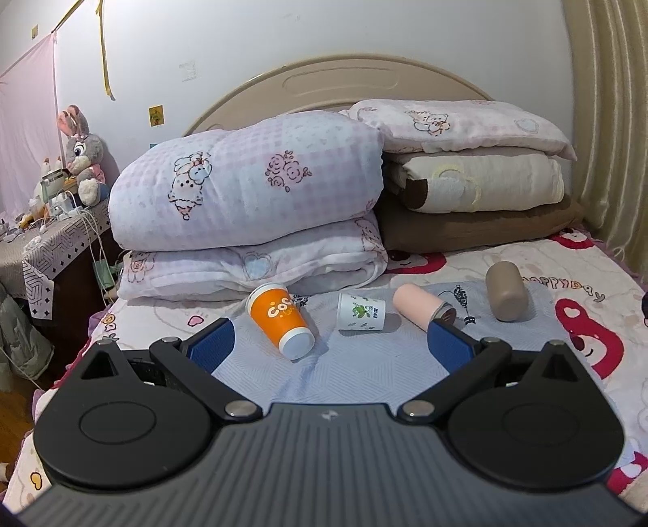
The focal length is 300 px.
open gripper how much for the orange cup? Round it.
7 cm
